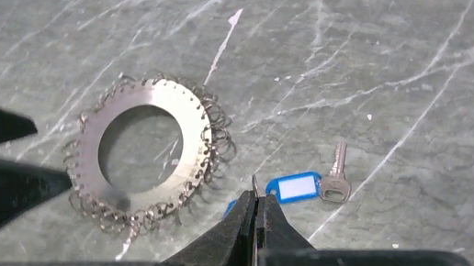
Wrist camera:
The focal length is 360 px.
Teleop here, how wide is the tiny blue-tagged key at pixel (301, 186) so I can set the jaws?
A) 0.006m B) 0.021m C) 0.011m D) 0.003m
B) 0.021m
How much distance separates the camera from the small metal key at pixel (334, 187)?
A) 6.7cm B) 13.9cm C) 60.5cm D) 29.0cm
D) 29.0cm
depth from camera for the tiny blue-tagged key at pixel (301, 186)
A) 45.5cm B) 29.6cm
B) 29.6cm
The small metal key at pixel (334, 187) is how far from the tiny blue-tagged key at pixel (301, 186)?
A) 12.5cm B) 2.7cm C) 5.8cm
B) 2.7cm
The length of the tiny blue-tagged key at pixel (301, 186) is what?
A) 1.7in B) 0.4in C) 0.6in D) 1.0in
A) 1.7in
